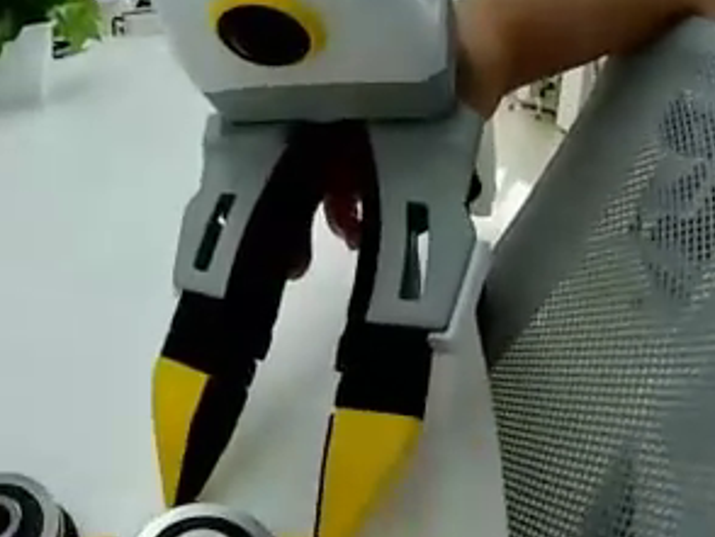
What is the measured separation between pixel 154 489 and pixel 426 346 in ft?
0.327

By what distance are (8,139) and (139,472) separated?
1.646 feet

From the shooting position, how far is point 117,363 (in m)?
0.198

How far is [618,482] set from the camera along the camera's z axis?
160 millimetres

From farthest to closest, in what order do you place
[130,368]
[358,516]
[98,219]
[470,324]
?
[98,219]
[470,324]
[130,368]
[358,516]

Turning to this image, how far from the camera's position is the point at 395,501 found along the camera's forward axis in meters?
0.161

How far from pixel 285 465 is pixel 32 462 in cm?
9.1

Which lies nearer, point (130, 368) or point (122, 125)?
point (130, 368)

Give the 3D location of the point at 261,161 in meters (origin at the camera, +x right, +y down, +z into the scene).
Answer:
(-0.029, -0.034, 0.159)

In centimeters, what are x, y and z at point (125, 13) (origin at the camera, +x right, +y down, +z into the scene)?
(-87.3, -107.4, 176.7)

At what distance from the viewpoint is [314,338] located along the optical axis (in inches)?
9.08

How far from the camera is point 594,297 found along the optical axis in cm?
22.2

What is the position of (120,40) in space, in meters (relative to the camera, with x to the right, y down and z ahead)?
(-0.780, -0.830, 1.549)

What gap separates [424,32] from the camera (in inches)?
4.54

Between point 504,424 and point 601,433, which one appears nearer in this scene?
point 601,433

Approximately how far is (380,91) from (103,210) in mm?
264

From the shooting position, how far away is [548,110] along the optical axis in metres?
4.798

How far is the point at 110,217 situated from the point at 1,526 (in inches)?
9.72

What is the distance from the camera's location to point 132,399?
0.595ft

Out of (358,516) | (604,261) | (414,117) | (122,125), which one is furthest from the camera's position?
(122,125)

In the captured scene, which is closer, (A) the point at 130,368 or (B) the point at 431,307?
(B) the point at 431,307

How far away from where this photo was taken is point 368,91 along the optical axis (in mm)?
131

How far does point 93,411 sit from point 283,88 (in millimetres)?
137
